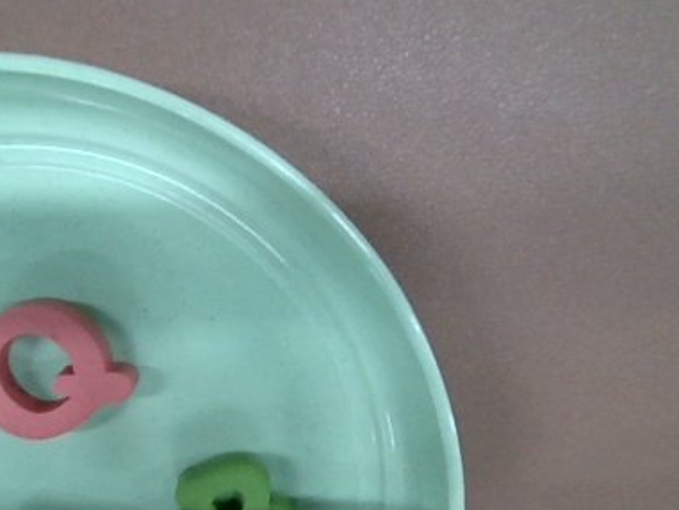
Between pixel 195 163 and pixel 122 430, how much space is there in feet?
0.220

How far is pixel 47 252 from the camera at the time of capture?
15.4 cm

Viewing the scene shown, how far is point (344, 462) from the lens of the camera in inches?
6.35

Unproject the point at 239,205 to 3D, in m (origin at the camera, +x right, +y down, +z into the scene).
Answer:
(-0.022, -0.011, 0.150)

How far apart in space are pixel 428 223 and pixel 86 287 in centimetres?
8.1

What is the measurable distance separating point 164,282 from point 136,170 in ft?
0.086

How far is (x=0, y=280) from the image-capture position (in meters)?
0.154

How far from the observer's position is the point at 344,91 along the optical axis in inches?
6.28

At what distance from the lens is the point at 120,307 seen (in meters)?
0.157

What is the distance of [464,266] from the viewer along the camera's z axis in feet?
0.546

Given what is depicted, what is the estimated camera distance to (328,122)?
0.160 meters

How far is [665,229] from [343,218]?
83mm

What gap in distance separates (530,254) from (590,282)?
0.054 feet

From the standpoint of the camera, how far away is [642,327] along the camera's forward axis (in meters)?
0.172

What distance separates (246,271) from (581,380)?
86 millimetres

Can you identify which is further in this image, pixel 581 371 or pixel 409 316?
pixel 581 371

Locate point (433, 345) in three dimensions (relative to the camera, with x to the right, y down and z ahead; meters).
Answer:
(0.022, 0.022, 0.168)

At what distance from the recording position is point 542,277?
6.62 inches

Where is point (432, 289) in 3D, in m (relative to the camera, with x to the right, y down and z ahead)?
(0.022, 0.008, 0.166)

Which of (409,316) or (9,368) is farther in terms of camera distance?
(9,368)

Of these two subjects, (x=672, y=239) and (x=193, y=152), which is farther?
(x=672, y=239)
